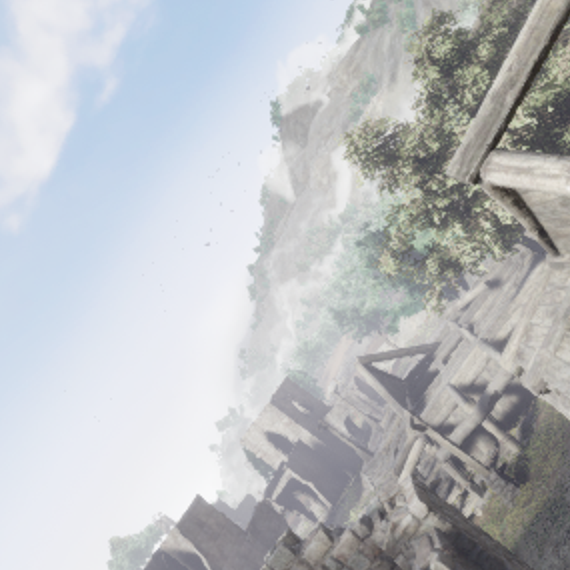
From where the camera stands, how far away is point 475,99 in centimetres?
1999

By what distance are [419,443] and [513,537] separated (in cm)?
496

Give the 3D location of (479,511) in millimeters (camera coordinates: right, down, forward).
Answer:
(7430, 8552, 24353)

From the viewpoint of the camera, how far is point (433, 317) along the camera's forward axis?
2685 inches

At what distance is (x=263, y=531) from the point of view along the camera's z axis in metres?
49.9

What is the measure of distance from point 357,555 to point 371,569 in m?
0.40

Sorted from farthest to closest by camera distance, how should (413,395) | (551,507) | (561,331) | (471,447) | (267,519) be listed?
(267,519), (413,395), (471,447), (551,507), (561,331)

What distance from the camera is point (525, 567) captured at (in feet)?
44.5

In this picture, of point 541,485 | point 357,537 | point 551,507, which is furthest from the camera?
point 541,485

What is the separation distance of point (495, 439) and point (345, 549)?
15.2m

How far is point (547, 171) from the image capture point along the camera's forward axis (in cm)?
740

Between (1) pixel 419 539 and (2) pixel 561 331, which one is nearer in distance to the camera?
(2) pixel 561 331

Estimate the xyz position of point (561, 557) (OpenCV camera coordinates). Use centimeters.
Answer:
(792, 774, 1829)

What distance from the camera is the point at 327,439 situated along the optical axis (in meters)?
63.3

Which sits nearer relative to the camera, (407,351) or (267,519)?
(407,351)

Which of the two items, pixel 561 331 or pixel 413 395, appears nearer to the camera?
pixel 561 331

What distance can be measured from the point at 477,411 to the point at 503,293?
21.8 ft

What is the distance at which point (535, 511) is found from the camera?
20.7 meters

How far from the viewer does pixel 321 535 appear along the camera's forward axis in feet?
43.9

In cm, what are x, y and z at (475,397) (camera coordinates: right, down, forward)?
(797, 462, 2659)

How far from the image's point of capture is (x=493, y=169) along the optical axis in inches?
323

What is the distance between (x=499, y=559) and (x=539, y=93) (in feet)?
39.5

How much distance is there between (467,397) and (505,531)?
5.86 m
